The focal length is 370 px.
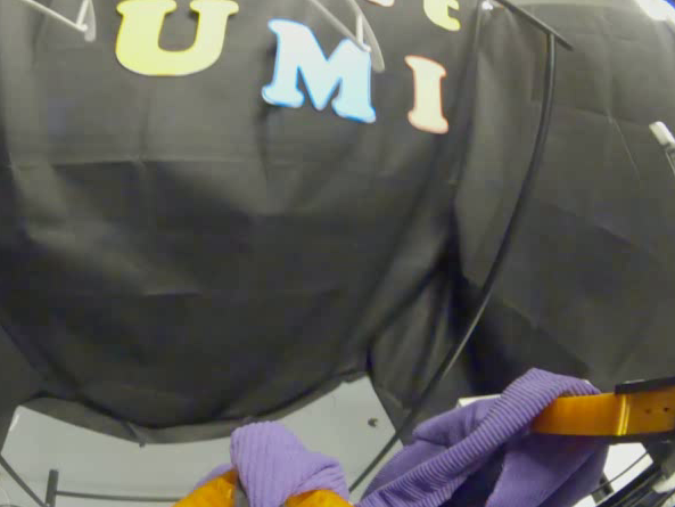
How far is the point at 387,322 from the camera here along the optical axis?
1.23 m

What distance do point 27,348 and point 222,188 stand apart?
0.82 m

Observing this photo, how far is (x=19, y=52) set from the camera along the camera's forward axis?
50.8cm

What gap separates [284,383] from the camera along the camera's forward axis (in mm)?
1129

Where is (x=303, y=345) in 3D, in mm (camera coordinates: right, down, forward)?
(-100, 326, 1099)

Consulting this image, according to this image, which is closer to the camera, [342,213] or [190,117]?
[190,117]

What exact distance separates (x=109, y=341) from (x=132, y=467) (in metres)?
0.45

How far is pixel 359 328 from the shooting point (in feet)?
3.87

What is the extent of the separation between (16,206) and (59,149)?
8.09 inches

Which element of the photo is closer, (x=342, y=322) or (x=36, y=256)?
(x=36, y=256)

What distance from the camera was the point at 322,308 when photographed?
3.505 feet

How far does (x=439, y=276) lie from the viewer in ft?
4.11

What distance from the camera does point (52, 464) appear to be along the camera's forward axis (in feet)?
2.14

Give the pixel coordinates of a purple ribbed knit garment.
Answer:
(487,463)

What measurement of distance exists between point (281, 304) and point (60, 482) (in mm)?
918

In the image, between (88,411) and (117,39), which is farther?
(88,411)

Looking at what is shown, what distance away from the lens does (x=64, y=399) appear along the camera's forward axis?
2.871 ft

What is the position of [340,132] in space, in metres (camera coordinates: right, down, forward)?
(0.023, -0.356, 0.907)

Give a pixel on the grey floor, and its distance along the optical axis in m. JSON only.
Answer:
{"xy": [112, 463], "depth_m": 0.748}
